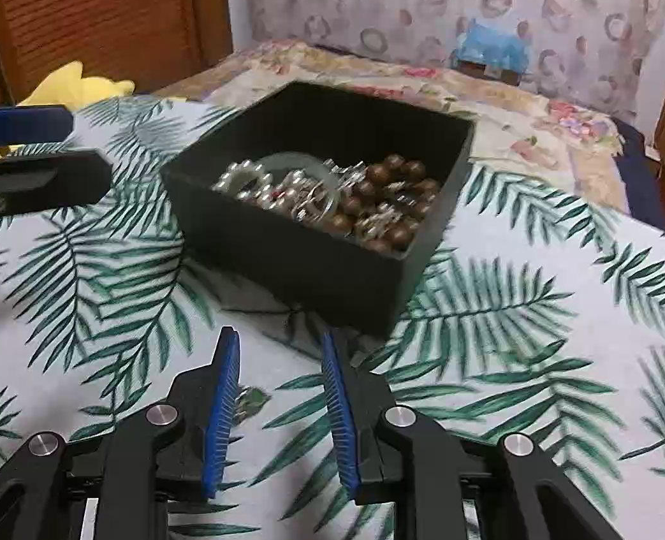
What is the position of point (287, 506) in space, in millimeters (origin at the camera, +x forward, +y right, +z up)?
(128, -14, -89)

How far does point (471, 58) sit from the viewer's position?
162.0 centimetres

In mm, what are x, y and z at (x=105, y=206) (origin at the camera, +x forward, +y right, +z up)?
(246, -162, 44)

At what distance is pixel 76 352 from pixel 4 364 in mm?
51

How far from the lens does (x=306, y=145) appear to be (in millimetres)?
269

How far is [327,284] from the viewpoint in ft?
0.547

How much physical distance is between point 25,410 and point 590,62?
2171 mm

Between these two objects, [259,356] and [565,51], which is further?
[565,51]

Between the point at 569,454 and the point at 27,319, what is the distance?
0.288 m

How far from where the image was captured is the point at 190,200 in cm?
17.7

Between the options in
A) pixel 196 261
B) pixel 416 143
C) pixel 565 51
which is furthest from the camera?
pixel 565 51

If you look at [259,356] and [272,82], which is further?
[272,82]

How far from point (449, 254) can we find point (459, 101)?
1.037 metres

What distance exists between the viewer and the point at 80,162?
0.098 m

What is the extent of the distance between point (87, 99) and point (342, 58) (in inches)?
38.02

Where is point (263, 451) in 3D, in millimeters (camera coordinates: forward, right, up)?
(143, -25, -72)

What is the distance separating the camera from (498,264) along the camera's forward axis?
211mm

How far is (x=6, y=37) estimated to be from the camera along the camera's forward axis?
0.552 m

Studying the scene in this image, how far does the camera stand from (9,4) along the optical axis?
512mm

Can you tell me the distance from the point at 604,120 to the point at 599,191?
486 millimetres

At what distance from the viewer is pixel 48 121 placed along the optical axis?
138 millimetres

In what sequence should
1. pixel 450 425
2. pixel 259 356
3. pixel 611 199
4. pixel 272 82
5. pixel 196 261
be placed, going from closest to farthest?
pixel 450 425 → pixel 259 356 → pixel 196 261 → pixel 611 199 → pixel 272 82

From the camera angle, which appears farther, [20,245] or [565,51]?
[565,51]
